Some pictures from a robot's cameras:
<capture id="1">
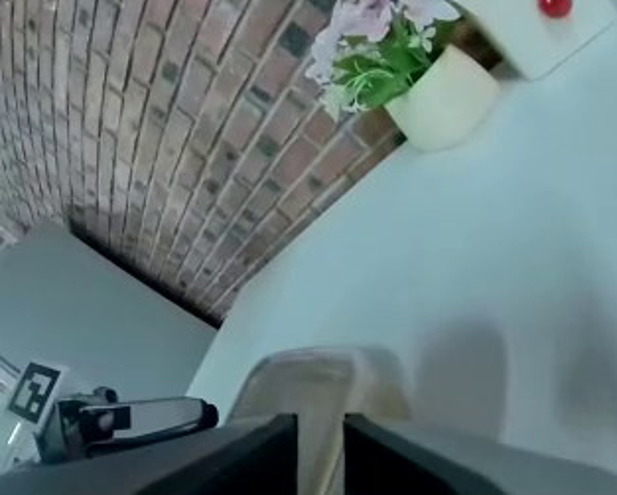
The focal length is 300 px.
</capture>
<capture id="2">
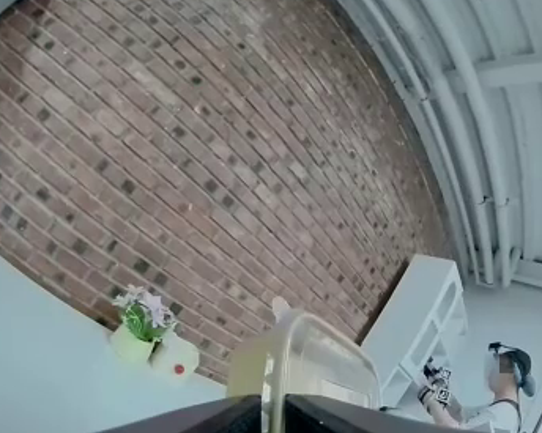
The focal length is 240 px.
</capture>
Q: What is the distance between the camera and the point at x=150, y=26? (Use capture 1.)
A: Maybe 431 millimetres.
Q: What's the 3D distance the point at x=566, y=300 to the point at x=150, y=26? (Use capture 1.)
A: Close to 659 millimetres.
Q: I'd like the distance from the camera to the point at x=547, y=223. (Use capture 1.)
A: Close to 151 millimetres.
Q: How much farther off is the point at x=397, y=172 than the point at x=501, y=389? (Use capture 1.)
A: 266 millimetres farther.
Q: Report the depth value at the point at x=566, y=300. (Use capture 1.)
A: Around 117 millimetres.
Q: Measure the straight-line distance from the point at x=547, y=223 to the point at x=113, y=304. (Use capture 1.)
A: It's about 1146 millimetres.
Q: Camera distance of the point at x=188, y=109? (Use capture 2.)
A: The depth is 773 millimetres.
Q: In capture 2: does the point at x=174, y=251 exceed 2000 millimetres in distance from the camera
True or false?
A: False.
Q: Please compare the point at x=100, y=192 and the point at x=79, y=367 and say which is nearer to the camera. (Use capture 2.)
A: It's the point at x=79, y=367.
